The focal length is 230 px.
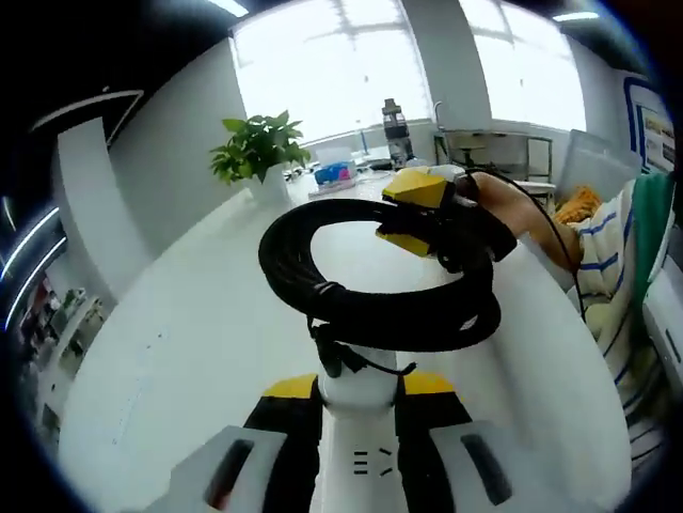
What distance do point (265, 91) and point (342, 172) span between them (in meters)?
1.79

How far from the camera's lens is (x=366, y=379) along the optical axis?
0.09 metres

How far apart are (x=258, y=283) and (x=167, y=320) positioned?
0.23m

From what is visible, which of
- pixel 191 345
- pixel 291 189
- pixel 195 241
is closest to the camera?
pixel 191 345

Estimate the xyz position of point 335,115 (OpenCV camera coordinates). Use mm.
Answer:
(-159, -1431, 1750)

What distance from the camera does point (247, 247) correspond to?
48.8cm

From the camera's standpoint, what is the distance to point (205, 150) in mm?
1706

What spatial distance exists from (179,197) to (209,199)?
1.218 feet

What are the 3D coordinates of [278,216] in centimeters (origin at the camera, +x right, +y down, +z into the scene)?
(-21.3, -15.3, 61.0)

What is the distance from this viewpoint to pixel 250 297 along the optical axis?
1.045 ft

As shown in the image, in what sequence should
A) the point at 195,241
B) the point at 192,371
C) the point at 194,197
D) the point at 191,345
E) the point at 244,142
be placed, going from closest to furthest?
the point at 192,371 → the point at 191,345 → the point at 244,142 → the point at 195,241 → the point at 194,197

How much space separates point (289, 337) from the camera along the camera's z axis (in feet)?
0.79

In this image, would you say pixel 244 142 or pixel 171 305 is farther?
pixel 244 142

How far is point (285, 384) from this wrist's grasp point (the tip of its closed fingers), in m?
0.04

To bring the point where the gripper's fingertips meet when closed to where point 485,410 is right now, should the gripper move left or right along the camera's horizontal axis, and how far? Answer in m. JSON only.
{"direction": "right", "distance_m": 0.103}

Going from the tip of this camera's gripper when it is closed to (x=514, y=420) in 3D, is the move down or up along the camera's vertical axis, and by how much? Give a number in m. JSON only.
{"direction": "down", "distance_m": 0.063}

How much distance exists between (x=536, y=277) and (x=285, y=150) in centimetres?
74.9

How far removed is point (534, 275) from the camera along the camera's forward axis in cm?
21.4

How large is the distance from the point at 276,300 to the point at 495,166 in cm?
240.7

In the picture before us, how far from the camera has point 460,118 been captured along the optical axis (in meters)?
1.62

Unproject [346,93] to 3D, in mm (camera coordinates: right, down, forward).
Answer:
(-59, -1616, 1612)

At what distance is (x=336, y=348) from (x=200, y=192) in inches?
98.21

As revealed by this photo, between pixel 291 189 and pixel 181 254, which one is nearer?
pixel 181 254

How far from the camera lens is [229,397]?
0.603 feet

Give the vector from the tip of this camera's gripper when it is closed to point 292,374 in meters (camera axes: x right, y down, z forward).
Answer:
(-0.055, 0.051, 0.073)

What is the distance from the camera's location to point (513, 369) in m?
0.14
